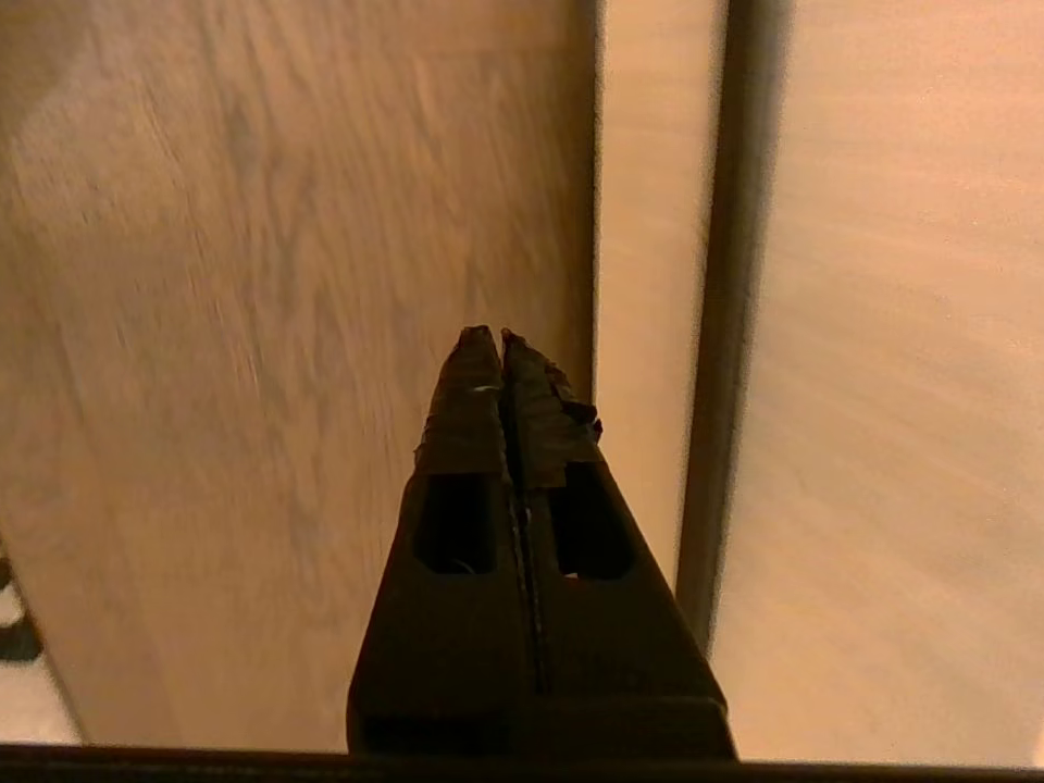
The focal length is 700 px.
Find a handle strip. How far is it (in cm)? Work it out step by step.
Pixel: (717, 325)
Opposite edges: (699, 324), (751, 328)
Apparent size = √((751 − 699)² + (328 − 324)²) = 52 px
Actual size ≈ 2.4 cm
Distance from the camera = focal length × actual size / apparent size = 700 × 2.4 / 52 = 32.3 cm
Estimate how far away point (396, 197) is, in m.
0.52
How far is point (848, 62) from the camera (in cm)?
22.5
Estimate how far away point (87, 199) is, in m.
0.46
